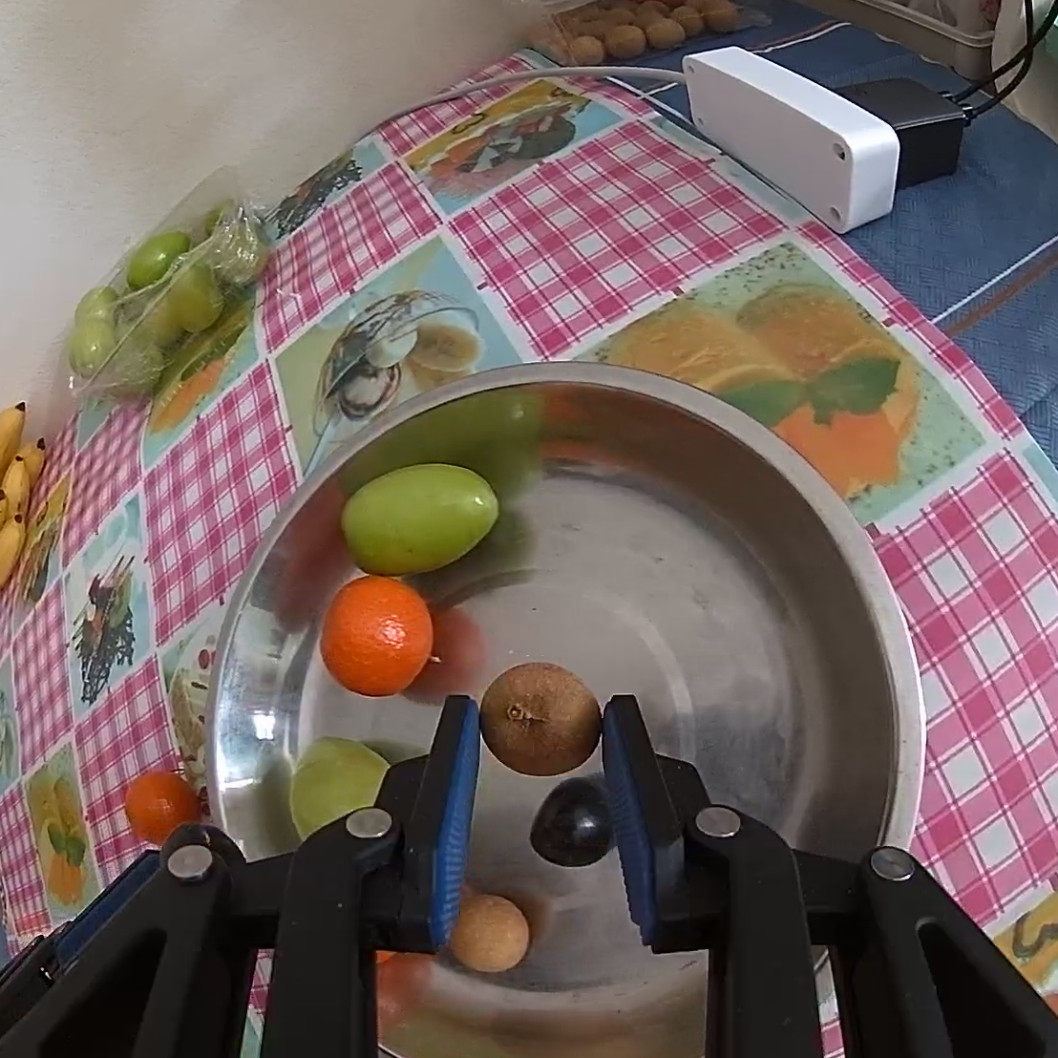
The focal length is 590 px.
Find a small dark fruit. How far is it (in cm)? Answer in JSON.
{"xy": [571, 831], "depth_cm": 14.8}
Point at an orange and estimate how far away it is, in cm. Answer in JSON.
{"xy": [374, 637], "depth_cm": 17.7}
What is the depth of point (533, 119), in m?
0.282
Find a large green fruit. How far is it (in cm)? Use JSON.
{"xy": [412, 520], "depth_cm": 18.7}
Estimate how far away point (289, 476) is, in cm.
26.5
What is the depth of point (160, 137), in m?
0.294
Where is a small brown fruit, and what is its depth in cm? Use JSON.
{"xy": [539, 718], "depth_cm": 12.1}
